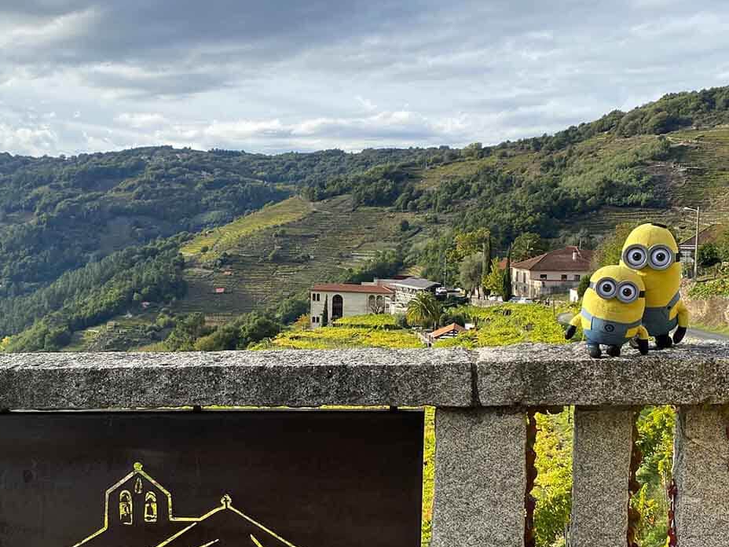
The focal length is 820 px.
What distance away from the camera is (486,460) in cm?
282

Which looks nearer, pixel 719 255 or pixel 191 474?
pixel 191 474

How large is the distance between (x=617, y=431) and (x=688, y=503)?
0.34m

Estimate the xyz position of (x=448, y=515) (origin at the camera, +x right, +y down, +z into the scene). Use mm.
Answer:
(288, 840, 2837)

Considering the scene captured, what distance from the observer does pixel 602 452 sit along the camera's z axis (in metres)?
2.88

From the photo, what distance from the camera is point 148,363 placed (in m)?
2.88

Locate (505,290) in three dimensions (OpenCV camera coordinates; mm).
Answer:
(9726, 1219, 57487)

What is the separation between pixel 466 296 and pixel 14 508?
57.8 meters

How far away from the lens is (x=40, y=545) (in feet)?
9.87

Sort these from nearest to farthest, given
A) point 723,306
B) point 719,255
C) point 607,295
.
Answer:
point 607,295, point 723,306, point 719,255

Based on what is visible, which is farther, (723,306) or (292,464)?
(723,306)

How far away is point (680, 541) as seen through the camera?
288 cm

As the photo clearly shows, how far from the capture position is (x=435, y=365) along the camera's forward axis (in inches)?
108

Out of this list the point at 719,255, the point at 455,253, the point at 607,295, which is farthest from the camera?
the point at 455,253

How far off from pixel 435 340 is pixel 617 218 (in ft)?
144

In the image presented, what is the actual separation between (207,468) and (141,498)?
28cm

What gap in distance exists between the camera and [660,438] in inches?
455

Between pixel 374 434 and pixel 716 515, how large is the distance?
1195 millimetres

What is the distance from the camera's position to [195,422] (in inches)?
117

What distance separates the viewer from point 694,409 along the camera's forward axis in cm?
286

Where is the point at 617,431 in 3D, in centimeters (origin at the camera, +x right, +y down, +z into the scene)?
(87, 55, 287)

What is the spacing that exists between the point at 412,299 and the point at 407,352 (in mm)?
53211

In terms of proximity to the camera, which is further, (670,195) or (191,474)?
(670,195)
